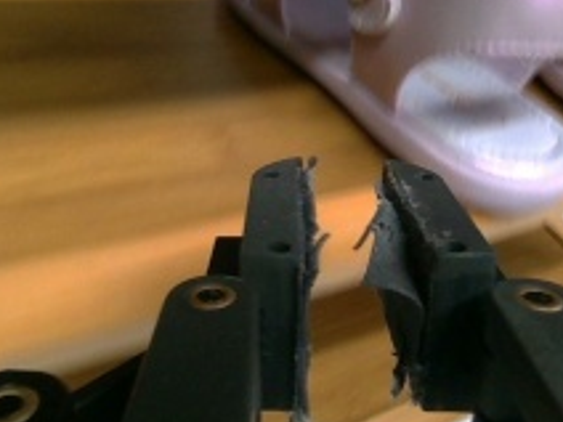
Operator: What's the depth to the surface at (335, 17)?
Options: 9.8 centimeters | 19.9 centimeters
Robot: 19.9 centimeters
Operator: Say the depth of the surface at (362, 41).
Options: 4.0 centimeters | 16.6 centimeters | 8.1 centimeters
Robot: 16.6 centimeters
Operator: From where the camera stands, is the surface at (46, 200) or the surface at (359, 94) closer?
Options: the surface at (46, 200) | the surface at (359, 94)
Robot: the surface at (46, 200)
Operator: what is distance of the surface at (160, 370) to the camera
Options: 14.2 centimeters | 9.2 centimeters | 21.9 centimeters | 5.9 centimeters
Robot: 5.9 centimeters
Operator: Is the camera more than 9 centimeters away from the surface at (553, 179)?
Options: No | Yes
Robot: Yes
